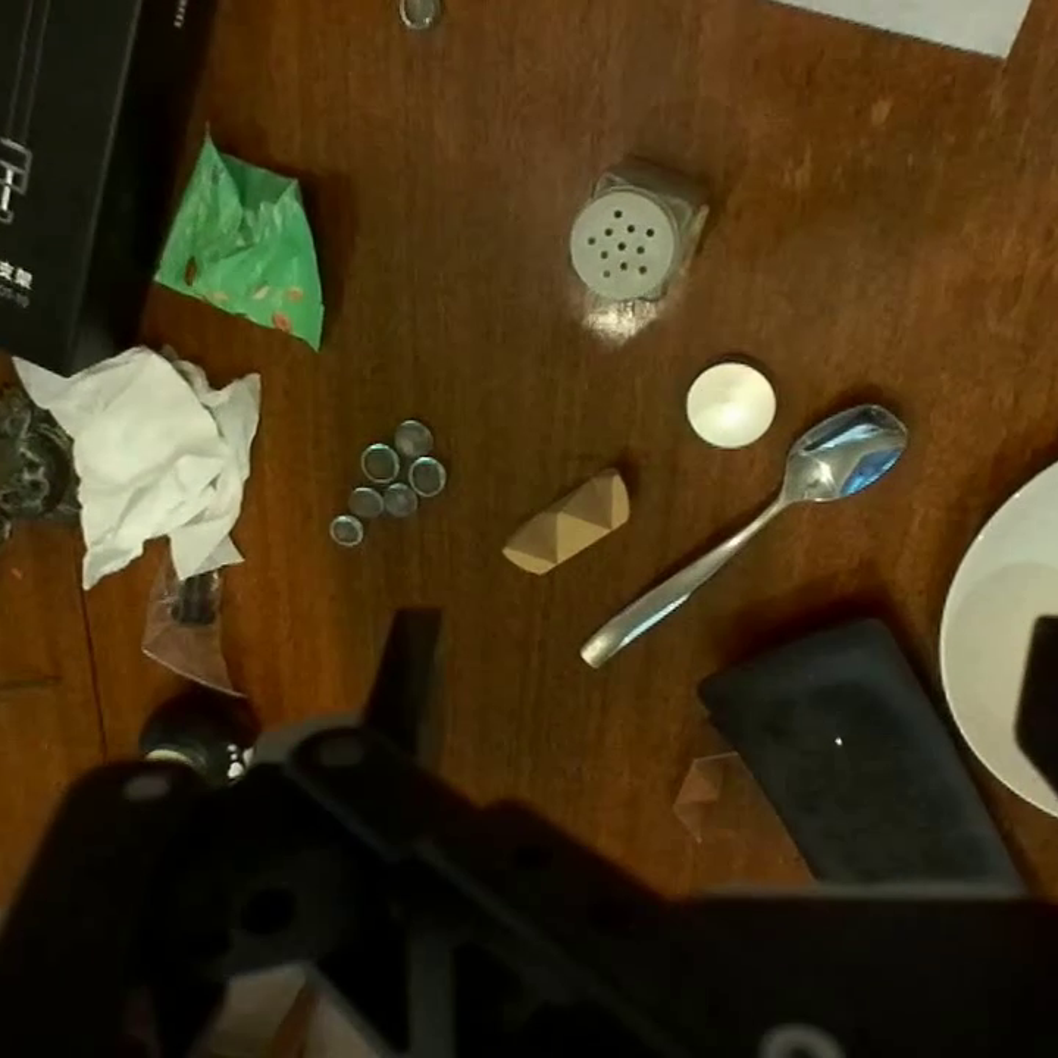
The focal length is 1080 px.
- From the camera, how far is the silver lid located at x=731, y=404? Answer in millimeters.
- 511 mm
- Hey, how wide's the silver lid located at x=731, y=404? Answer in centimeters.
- 4.2 cm
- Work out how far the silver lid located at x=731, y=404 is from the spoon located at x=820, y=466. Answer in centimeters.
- 5.1 cm
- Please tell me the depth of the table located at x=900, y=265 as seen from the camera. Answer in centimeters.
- 48.2 cm
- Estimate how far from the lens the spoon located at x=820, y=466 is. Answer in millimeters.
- 503 mm
